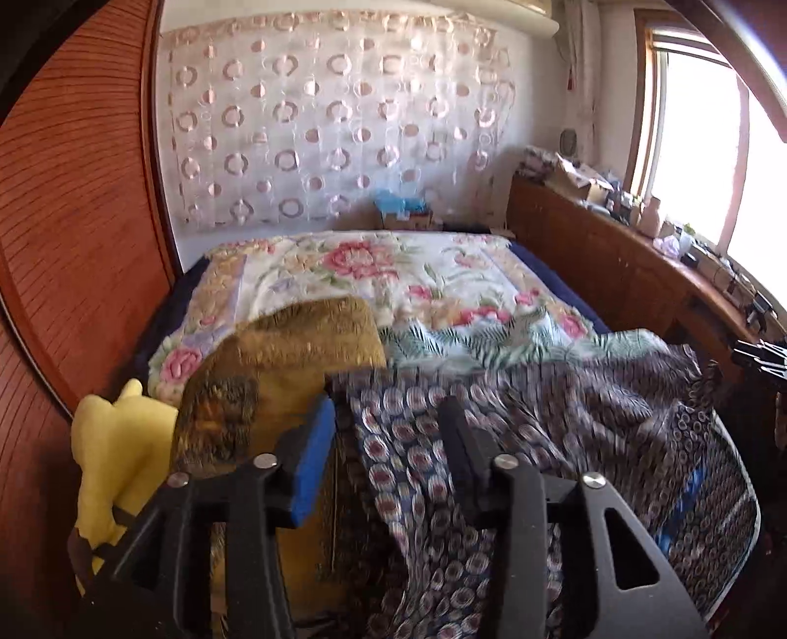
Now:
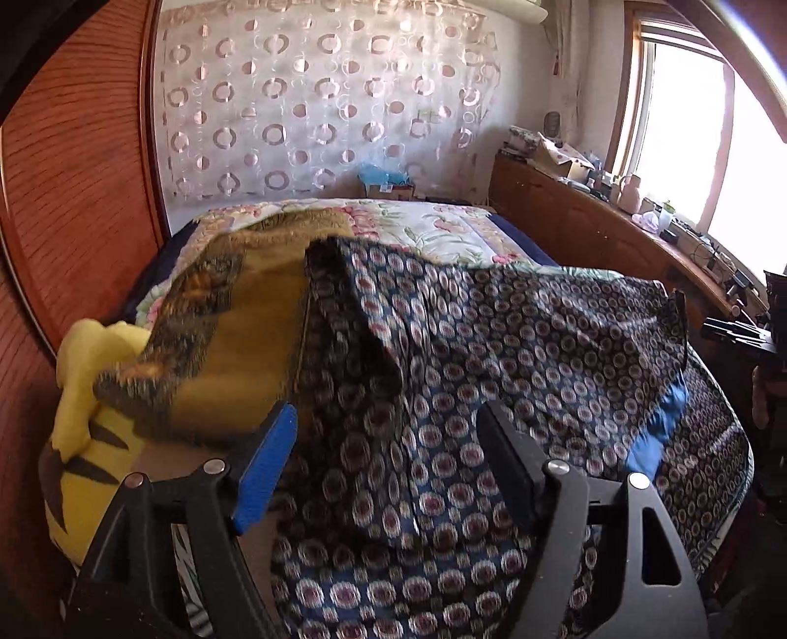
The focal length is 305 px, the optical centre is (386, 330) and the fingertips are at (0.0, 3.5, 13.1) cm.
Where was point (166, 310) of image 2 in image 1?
[180, 444]
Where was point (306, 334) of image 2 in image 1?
[337, 504]
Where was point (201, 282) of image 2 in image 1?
[214, 413]
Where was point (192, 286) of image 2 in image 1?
[204, 416]
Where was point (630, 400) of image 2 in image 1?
[655, 503]
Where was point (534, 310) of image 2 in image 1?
[575, 420]
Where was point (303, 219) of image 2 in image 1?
[320, 315]
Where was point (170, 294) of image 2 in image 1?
[181, 420]
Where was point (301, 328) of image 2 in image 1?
[331, 495]
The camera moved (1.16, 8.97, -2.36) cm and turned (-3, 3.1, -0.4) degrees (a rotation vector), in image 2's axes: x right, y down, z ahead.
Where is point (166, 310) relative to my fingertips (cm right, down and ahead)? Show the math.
In image 1: (180, 444)
Lens distortion: too large to triangulate
Depth ~ 19.7 cm
Right of the camera ~ -17.6 cm
Down from the camera ~ -1.6 cm
From the fingertips = (right, down, depth) - fingertips = (-17.6, -1.6, 19.7) - (0.0, 3.5, 13.1) = (-17.6, -5.1, 6.6) cm
Is that point where the fingertips would close? no
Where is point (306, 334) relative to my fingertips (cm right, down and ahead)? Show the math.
In image 1: (337, 504)
Lens distortion: too large to triangulate
Depth ~ 18.0 cm
Right of the camera = (x - centre x) * depth / focal length = (306 - 386) * 18.0 / 305 = -4.7 cm
Down from the camera = (y - centre y) * depth / focal length = (334 - 330) * 18.0 / 305 = 0.2 cm
From the fingertips = (right, down, depth) - fingertips = (-4.7, 0.2, 18.0) - (0.0, 3.5, 13.1) = (-4.7, -3.3, 4.9) cm
Is that point where the fingertips would close? no
